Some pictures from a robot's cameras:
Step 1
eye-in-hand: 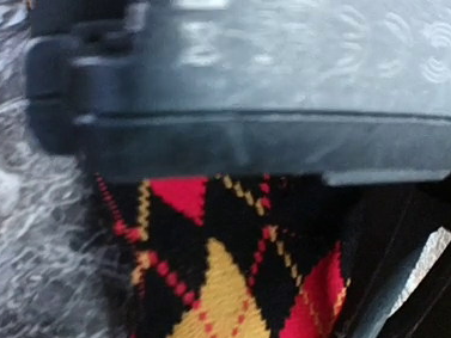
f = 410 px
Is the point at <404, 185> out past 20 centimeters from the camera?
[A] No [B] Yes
A
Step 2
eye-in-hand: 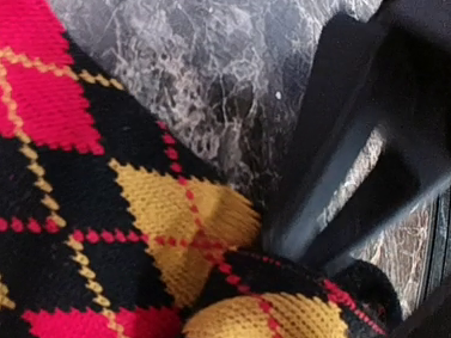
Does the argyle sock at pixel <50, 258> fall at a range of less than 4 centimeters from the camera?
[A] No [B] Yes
A
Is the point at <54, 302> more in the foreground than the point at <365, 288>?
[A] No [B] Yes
B
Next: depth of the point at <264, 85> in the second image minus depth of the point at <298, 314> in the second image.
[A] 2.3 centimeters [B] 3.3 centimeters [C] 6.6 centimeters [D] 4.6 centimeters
D
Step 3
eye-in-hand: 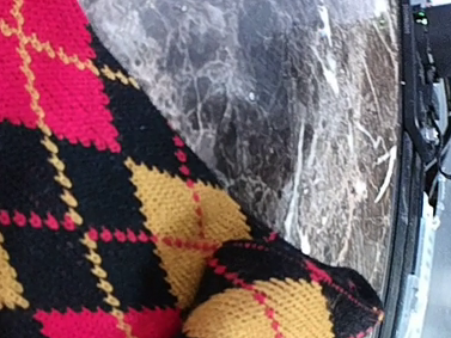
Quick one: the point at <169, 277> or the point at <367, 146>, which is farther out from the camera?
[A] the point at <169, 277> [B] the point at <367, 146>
B
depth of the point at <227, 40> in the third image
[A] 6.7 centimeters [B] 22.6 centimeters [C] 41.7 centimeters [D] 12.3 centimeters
D
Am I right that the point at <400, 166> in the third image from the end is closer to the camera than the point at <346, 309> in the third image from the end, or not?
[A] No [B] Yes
B
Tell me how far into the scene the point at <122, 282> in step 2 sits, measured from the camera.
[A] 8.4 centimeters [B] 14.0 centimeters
A
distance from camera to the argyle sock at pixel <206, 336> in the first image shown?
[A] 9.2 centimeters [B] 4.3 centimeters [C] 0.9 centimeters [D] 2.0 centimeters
A
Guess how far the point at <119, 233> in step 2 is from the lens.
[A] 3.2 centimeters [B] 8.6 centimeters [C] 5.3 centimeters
B
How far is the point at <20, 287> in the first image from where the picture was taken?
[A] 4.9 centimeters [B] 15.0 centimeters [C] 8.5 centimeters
C
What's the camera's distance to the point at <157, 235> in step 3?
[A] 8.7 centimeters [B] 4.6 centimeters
A
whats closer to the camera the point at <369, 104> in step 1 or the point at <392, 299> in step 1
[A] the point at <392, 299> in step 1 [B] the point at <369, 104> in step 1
B
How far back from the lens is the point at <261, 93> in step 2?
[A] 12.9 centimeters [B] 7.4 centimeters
A
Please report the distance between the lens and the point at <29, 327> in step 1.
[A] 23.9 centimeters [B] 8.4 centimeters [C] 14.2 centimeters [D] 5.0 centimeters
B
